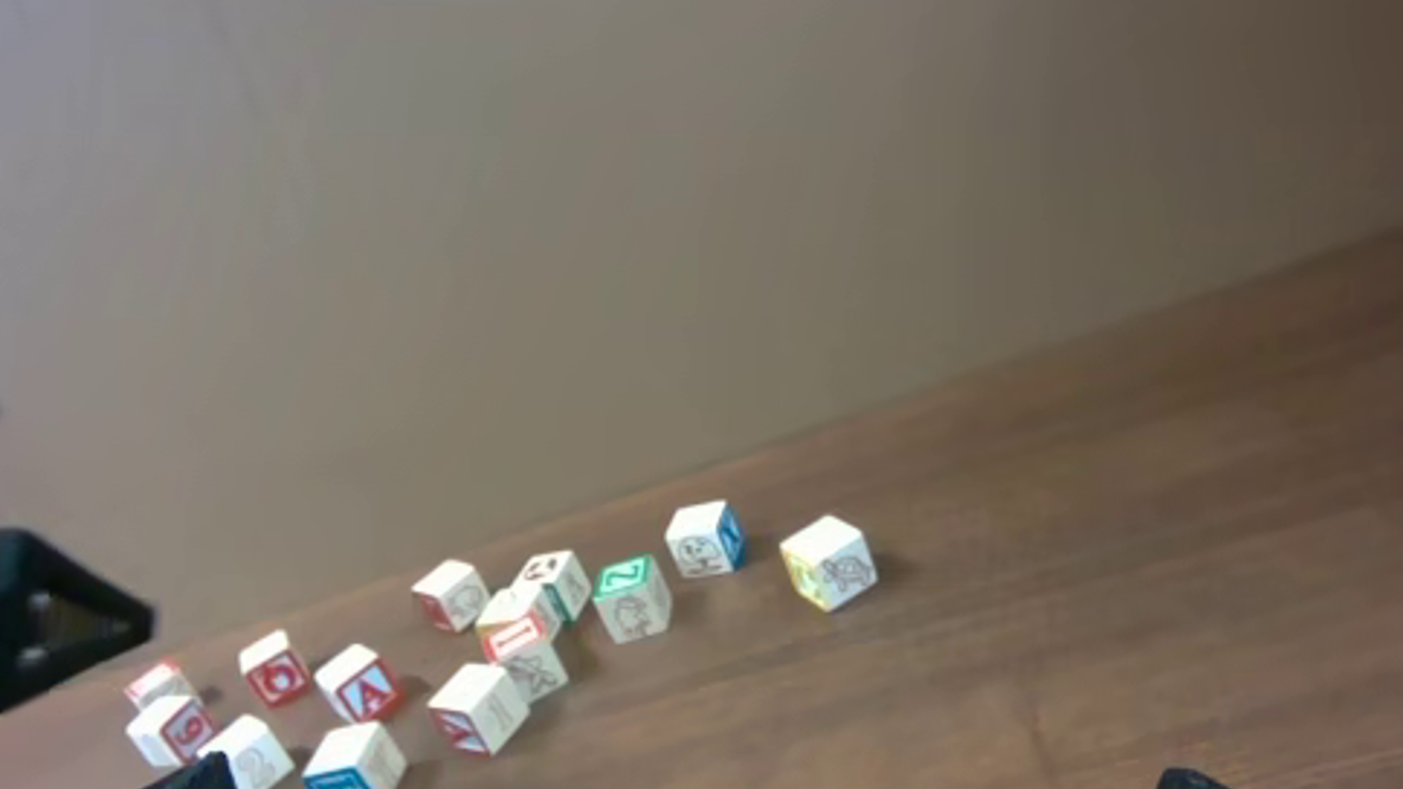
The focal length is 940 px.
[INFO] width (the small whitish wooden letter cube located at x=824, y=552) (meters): 0.039
